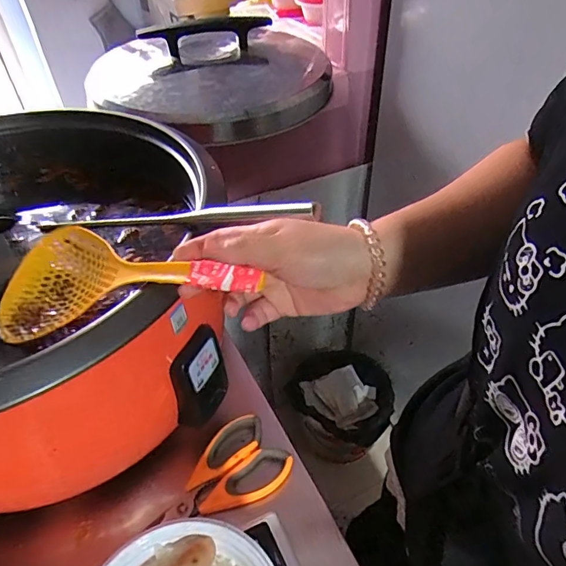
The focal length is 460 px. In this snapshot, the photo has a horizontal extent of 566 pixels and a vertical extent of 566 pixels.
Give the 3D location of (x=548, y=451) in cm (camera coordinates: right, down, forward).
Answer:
(12.3, 7.8, 21.2)

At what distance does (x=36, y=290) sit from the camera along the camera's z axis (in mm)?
513

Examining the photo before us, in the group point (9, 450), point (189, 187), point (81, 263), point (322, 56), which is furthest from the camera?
point (322, 56)

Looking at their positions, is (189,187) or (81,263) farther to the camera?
(189,187)

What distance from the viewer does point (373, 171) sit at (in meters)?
1.064

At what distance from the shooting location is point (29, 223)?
0.606 m

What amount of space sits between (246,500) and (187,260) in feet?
0.955

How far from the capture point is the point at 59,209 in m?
0.606

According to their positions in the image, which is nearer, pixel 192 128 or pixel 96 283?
pixel 96 283

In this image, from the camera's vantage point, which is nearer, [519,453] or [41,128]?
[519,453]

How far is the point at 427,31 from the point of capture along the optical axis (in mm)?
882

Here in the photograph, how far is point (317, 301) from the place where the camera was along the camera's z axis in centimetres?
35.4

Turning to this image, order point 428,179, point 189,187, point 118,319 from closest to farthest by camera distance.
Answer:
point 118,319
point 189,187
point 428,179

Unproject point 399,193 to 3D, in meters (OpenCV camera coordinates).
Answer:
(0.276, -0.212, 1.091)

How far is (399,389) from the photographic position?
135.9 centimetres

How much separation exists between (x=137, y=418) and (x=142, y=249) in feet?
0.631

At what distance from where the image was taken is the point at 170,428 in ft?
1.762

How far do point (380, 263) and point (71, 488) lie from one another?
40.2cm

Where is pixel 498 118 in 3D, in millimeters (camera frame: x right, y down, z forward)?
(474, -361, 1008)

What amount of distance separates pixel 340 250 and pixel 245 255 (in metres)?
0.068

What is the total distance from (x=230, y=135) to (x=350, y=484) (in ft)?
3.555

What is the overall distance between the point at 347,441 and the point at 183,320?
94.4cm

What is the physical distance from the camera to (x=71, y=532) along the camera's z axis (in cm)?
61.2
